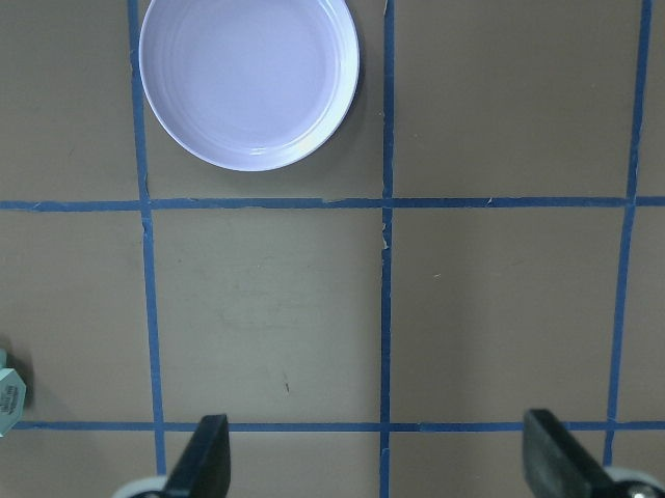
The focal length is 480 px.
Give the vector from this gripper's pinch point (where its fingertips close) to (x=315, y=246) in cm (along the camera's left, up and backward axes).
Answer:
(3.3, 6.2, -33.0)

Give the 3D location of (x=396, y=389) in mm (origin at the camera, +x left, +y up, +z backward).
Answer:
(-65, -147, -512)

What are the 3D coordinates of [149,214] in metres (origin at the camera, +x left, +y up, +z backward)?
(0.188, 0.037, -0.487)

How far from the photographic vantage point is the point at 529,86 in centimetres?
46.4

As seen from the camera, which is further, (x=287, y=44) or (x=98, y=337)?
(x=98, y=337)

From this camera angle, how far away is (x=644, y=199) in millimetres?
480

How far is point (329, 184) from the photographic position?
0.480 m

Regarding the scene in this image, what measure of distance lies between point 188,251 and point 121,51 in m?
0.203

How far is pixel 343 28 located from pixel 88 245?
0.330 meters

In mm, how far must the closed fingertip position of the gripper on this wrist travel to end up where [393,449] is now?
398

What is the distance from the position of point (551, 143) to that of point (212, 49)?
34.0 cm

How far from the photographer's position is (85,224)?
48.8 cm

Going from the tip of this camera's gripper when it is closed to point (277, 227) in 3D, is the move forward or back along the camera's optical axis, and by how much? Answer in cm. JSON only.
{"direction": "forward", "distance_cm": 32.8}

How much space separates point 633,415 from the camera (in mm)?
515

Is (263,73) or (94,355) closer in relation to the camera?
(263,73)

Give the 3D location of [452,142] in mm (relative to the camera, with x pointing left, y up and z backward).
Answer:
(-115, 107, -473)

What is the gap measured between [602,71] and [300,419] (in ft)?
1.521

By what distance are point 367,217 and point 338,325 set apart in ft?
0.383

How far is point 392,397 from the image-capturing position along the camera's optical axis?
1.683ft

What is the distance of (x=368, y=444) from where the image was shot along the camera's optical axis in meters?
0.521

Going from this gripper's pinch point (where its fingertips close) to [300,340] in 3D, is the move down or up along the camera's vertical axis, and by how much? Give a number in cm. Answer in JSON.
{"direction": "down", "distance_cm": 3.7}

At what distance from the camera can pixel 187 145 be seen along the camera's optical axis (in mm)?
450

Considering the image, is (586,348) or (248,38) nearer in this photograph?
(248,38)

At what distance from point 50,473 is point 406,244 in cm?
46.4

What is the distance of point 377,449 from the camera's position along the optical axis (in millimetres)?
522
